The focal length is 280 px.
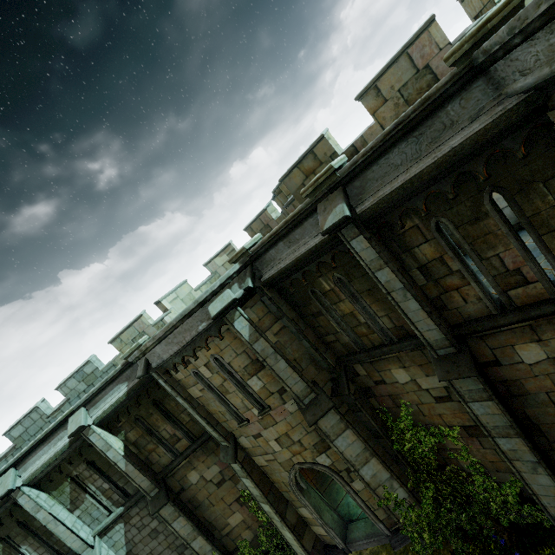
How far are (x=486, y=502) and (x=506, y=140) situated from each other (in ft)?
31.4

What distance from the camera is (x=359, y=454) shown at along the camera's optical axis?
336 inches

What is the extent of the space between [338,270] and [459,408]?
4990 mm

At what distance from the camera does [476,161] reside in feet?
15.5

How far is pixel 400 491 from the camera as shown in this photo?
28.0ft

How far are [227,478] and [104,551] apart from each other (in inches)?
227

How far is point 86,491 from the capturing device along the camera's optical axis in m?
11.6

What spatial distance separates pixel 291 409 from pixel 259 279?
14.5 ft

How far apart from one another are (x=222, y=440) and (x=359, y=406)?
515 cm

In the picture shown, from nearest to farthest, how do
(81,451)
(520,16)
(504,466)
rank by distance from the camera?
(520,16) < (504,466) < (81,451)

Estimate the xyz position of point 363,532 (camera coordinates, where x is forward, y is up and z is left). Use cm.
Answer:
(995, -915, -309)

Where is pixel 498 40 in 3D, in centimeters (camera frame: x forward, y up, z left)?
(342, 293, -272)

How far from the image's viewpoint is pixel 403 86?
7.44 metres

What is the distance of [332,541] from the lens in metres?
10.2

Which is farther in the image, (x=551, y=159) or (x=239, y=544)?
(x=239, y=544)

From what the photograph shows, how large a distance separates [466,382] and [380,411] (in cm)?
353

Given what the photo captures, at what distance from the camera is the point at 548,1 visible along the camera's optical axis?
2775 millimetres

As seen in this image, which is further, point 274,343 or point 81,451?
point 81,451

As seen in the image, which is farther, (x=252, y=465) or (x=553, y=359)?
(x=252, y=465)

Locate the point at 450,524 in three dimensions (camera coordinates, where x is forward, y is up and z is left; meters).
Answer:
(8.34, -7.41, -5.20)

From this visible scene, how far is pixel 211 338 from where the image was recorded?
8.66 meters

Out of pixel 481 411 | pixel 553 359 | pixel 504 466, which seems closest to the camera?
pixel 553 359

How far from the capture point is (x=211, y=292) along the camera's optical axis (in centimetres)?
803
